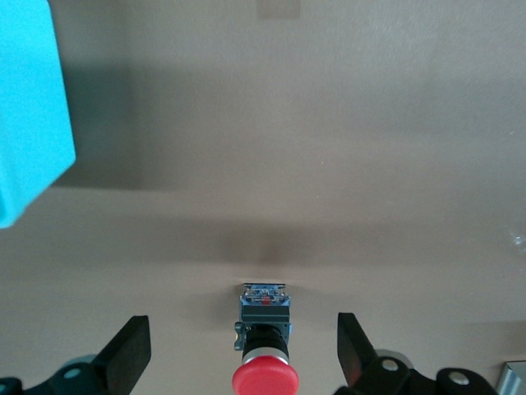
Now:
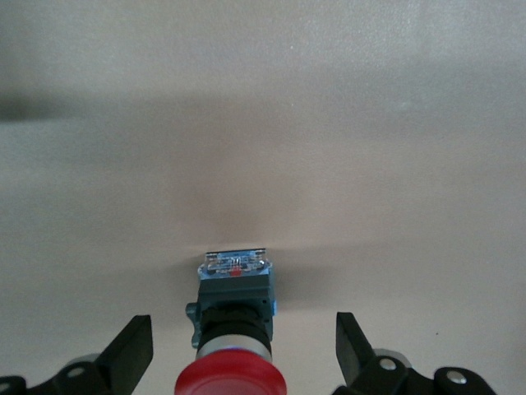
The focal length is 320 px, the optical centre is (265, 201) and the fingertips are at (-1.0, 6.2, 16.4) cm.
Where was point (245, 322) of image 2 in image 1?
[273, 339]
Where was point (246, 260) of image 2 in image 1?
[273, 293]
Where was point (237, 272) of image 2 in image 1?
[266, 302]
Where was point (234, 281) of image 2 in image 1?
[265, 308]
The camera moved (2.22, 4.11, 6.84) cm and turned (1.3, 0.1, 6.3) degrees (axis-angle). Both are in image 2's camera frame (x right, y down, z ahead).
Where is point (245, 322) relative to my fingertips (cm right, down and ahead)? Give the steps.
Match in image 1: (273, 339)
Lens distortion: small
Corrected for the turn = (273, 339) rotated by (-1.3, -0.1, -6.3) degrees = (288, 346)
Parallax in x = 288 - 245 = 43 px
Pixels from centre = 288 - 265 = 23 px
Depth = (focal length * move right - pixels from centre * move ahead) / parallax = (320 * 2.22 - 23 * 6.84) / 43 = (710.4 - 157.32) / 43 = 553.08 / 43 = 12.9 cm
Right of the camera = (x - centre x) * depth / focal length = (245 - 265) * 12.9 / 320 = -0.8 cm
Down from the camera = (y - centre y) * depth / focal length = (322 - 201) * 12.9 / 320 = 4.9 cm
Offset = (right, down, depth) - fingertips = (-0.8, 4.9, 12.9) - (-1.0, 6.2, 16.4) = (0.2, -1.3, -3.5) cm
Is that point where the fingertips would close? maybe
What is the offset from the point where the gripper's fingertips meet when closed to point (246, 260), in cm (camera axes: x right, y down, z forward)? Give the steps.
Match in image 1: (273, 293)
Lens distortion: small
Corrected for the turn = (273, 293) rotated by (-1.3, -0.1, -6.3) degrees = (283, 299)
Parallax in y = 299 - 260 = 39 px
Pixels from centre = 299 - 201 = 98 px
Depth = (focal length * move down - pixels from centre * move ahead) / parallax = (320 * 4.11 - 98 * 6.84) / 39 = (1315.2 - 670.32) / 39 = 644.88 / 39 = 16.5 cm
Right of the camera = (x - centre x) * depth / focal length = (246 - 265) * 16.5 / 320 = -1.0 cm
Down from the camera = (y - centre y) * depth / focal length = (260 - 201) * 16.5 / 320 = 3.0 cm
Offset = (right, down, depth) - fingertips = (-1.0, 3.0, 16.5) - (-1.0, 6.2, 16.4) = (0.0, -3.2, 0.1) cm
Is that point where the fingertips would close? no
